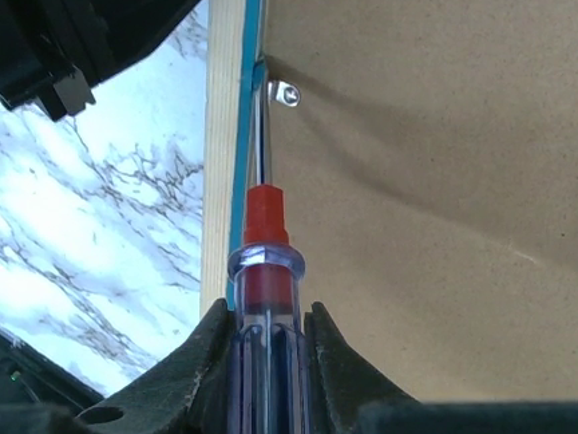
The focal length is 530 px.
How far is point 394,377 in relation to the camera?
8.62 inches

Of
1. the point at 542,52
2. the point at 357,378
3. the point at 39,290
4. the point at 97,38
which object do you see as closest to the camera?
the point at 357,378

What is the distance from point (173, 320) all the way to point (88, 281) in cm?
6.7

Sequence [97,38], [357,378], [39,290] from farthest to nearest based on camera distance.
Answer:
1. [39,290]
2. [97,38]
3. [357,378]

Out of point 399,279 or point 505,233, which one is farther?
point 399,279

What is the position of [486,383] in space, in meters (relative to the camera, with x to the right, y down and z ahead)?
(0.076, 0.064, 0.196)

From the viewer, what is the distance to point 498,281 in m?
0.178

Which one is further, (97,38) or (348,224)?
(348,224)

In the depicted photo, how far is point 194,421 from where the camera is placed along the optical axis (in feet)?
0.219

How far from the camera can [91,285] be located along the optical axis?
1.072 feet

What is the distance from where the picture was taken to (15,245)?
354mm

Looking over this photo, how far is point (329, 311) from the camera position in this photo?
0.731ft

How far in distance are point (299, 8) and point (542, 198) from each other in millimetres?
99

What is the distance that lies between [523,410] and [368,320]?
0.185 m

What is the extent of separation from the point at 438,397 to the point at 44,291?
0.274 meters

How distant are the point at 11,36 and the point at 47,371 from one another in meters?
0.368

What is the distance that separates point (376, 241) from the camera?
19.7 cm

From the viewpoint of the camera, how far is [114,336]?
13.30 inches

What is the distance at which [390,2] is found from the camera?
160mm

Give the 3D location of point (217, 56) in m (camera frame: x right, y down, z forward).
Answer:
(-0.026, -0.057, 0.192)

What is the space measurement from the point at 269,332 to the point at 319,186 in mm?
97

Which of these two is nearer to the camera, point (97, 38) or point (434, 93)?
point (97, 38)

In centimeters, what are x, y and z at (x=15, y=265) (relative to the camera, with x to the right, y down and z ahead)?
(-19.1, 3.4, 36.6)
